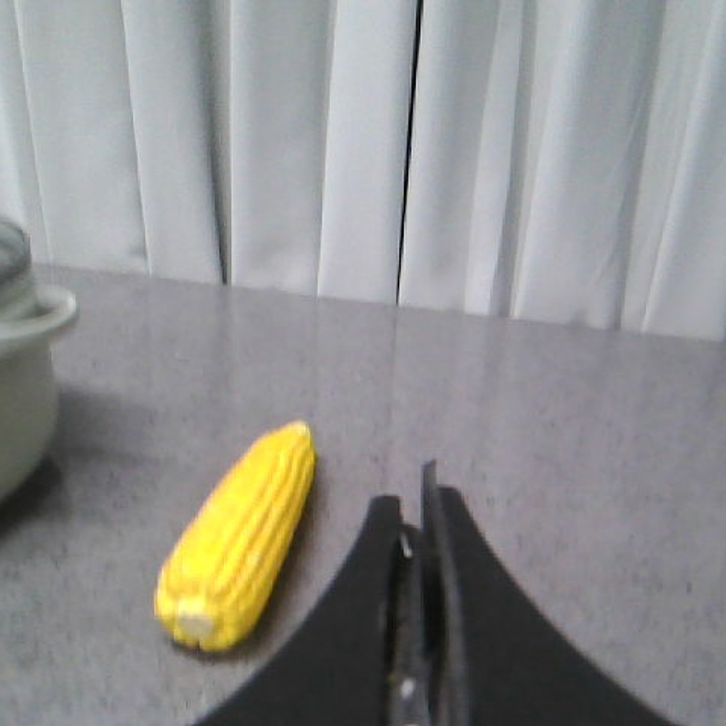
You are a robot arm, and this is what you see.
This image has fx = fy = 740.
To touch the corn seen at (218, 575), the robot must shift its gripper 89 millimetres to the left, 146 millimetres down and 183 millimetres forward.
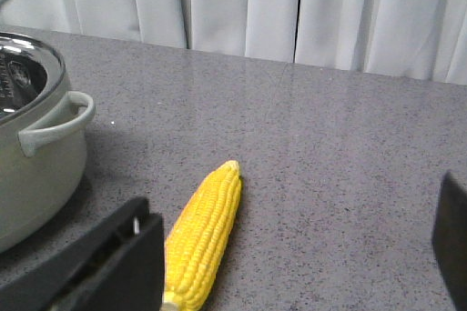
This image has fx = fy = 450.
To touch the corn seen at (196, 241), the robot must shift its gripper 80 millimetres to the left, 165 millimetres down and 208 millimetres forward.
